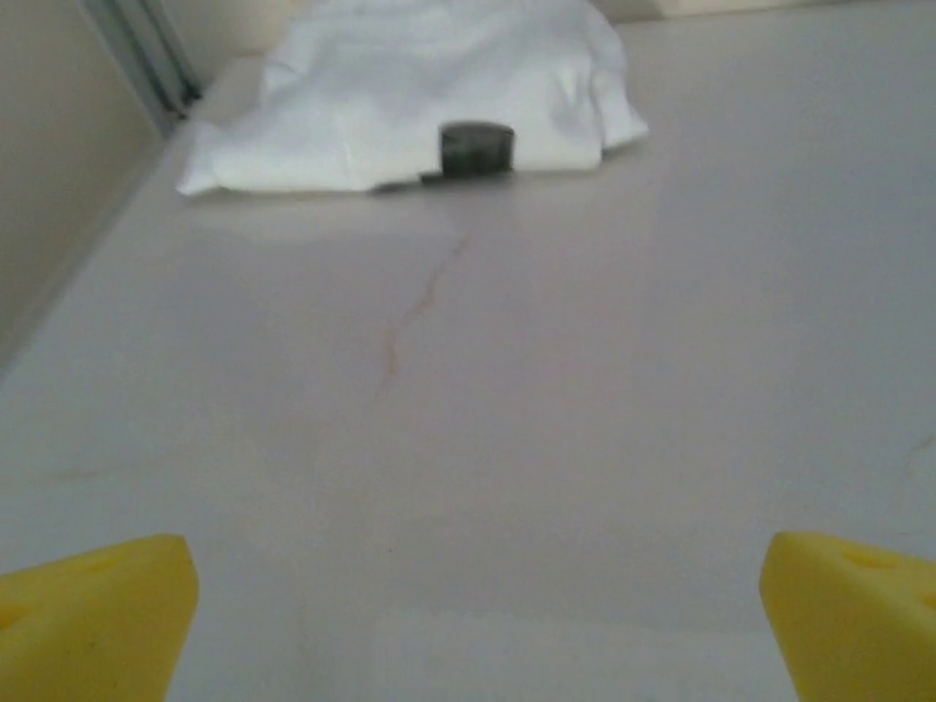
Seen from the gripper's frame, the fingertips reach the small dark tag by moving 0.2 cm right, 4.0 cm up and 22.7 cm forward.
